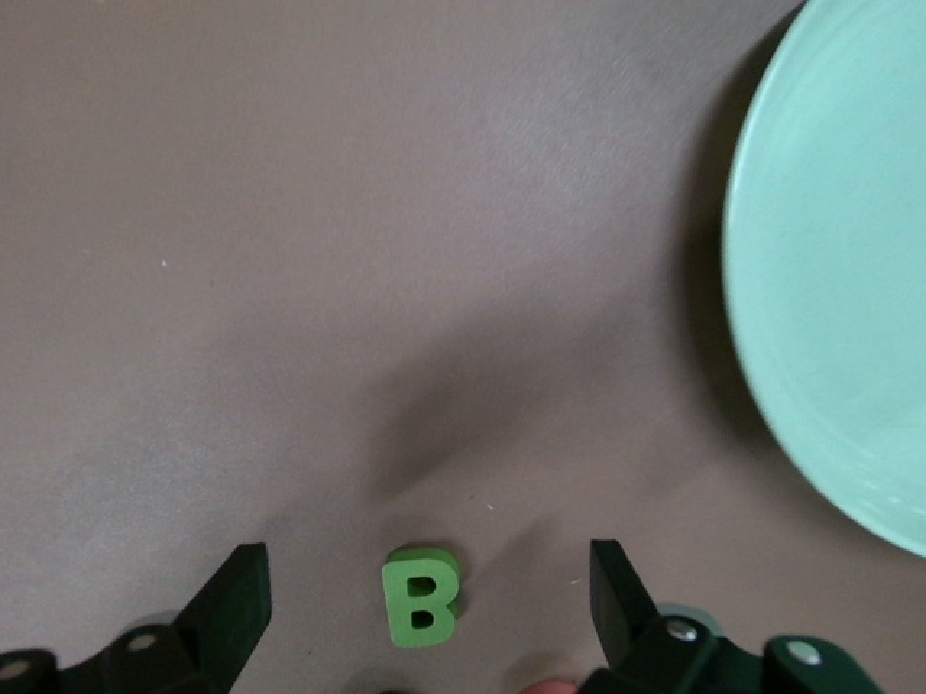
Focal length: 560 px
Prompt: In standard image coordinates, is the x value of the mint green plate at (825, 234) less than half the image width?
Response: no

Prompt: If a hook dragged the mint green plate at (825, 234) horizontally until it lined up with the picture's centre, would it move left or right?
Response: left

